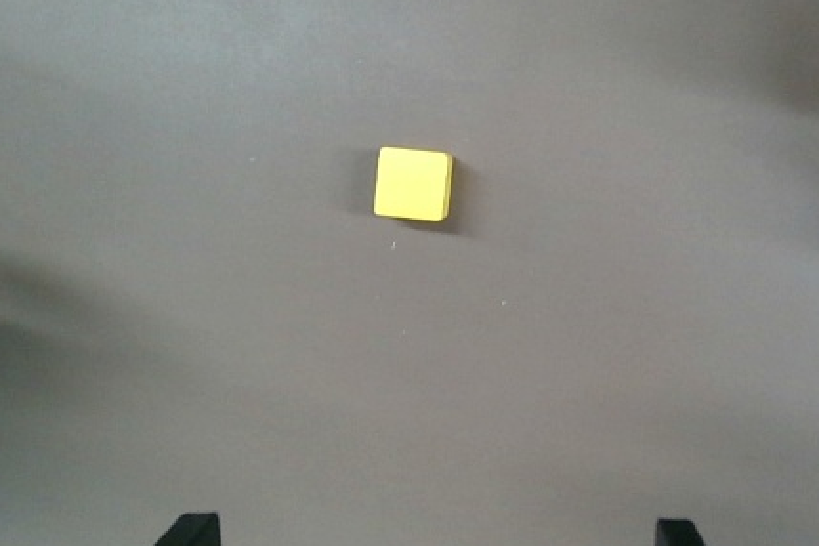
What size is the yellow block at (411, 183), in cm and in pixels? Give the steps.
True span ≈ 5.2 cm
Edges: (376, 180), (448, 187)
Span in pixels = √((448 - 376)² + (187 - 180)²) = 72 px
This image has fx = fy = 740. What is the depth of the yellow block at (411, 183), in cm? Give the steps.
Depth = focal length · true span / span in pixels = 740 · 5.2 / 72 = 53.4 cm
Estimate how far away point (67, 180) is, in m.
0.59
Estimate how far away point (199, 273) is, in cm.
59.8
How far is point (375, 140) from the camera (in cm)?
58.0
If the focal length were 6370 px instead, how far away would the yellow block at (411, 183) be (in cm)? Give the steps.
Depth = focal length · true span / span in pixels = 6370 · 5.2 / 72 = 460.1 cm
